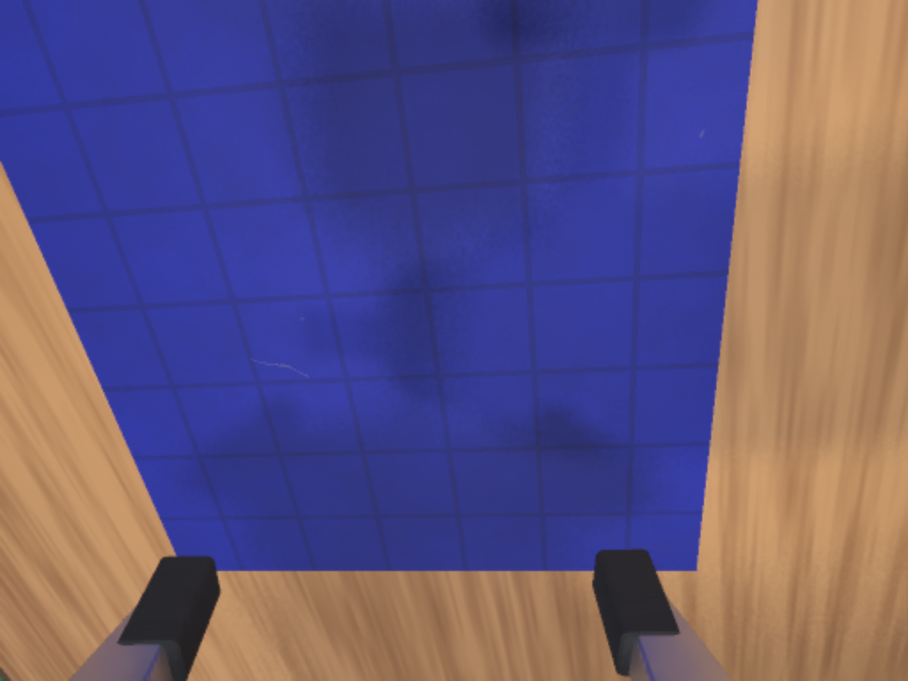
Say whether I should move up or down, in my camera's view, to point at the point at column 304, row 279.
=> Up
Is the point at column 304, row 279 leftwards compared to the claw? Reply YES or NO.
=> YES
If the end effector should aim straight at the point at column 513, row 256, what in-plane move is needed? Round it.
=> 3 centimetres to the right, 3 centimetres up
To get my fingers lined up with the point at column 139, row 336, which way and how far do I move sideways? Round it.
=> 10 centimetres to the left
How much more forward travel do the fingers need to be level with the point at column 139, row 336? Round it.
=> 11 centimetres
